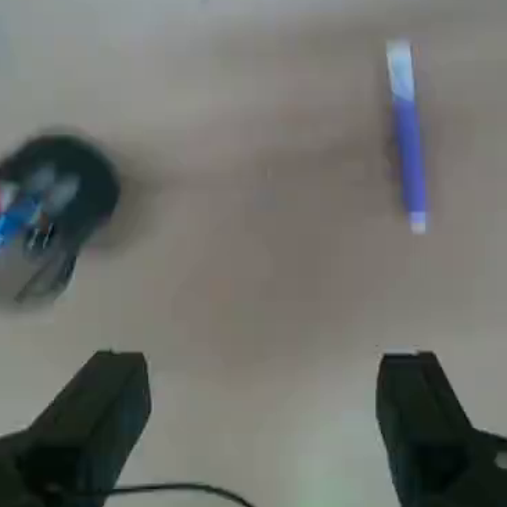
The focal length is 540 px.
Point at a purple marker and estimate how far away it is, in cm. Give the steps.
Pixel: (406, 121)
Edges: (397, 40), (419, 233)
Size in pixels = √((419 − 397)² + (233 − 40)²) = 194 px
Actual size ≈ 14.7 cm
Distance from the camera = focal length × actual size ÷ size in pixels = 540 × 14.7 ÷ 194 = 40.9 cm
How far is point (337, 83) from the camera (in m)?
0.372
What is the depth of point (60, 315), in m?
0.455
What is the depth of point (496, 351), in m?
0.466
